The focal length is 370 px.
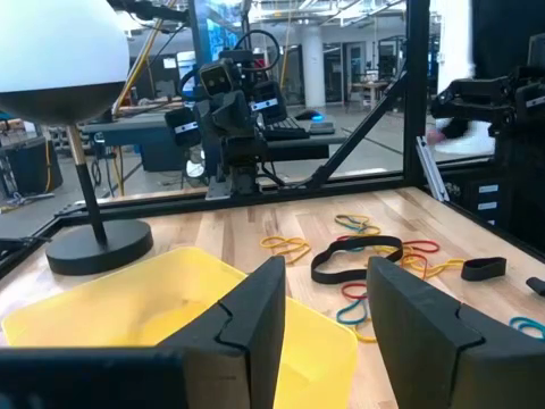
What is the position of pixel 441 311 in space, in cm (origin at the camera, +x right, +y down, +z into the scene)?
(3.3, 2.1, 6.9)

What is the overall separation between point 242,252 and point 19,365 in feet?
1.60

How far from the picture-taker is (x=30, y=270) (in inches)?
21.19

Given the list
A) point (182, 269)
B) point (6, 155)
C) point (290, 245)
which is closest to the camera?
point (182, 269)

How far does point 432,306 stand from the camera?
7.1 cm

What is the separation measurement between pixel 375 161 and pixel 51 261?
2.057ft

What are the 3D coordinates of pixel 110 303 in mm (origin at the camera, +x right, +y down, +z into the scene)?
(-154, 95, 359)

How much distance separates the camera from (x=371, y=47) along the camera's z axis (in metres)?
3.48

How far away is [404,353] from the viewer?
0.252ft

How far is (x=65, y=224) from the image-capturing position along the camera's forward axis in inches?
27.26

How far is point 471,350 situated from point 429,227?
1.690 ft

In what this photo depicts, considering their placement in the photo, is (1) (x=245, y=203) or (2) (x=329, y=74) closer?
(1) (x=245, y=203)

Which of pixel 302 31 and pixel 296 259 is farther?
pixel 302 31

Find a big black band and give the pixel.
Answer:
[353, 252]

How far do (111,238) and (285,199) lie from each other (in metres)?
0.31

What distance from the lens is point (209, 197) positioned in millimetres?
715

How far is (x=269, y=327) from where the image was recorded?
0.08m

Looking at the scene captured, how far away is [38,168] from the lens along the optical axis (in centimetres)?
345.3
